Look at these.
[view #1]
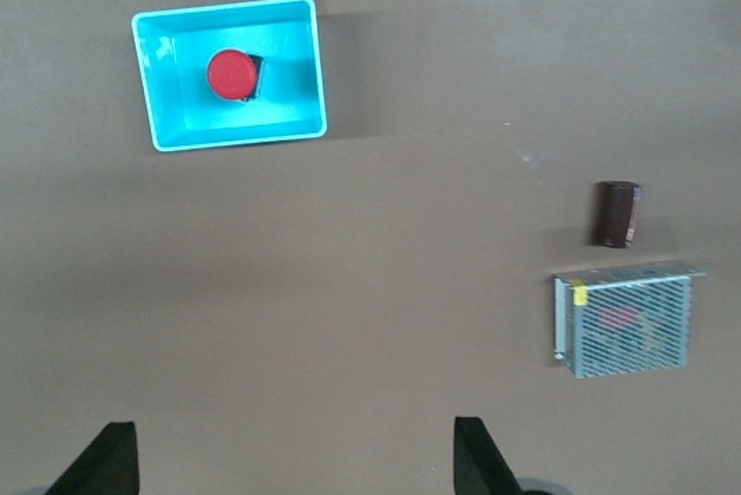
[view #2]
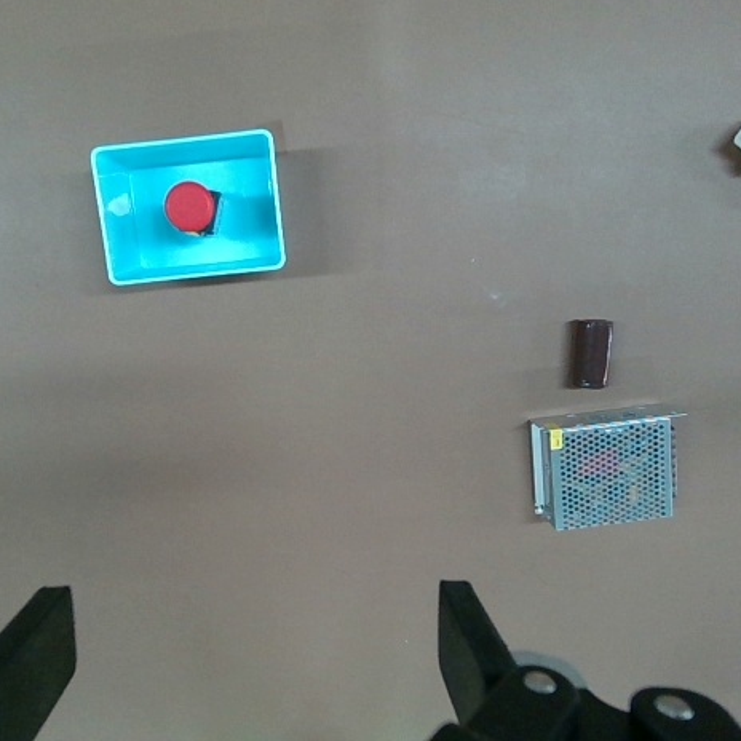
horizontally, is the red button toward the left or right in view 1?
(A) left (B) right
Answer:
(A)
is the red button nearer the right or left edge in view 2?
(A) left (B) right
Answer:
(A)
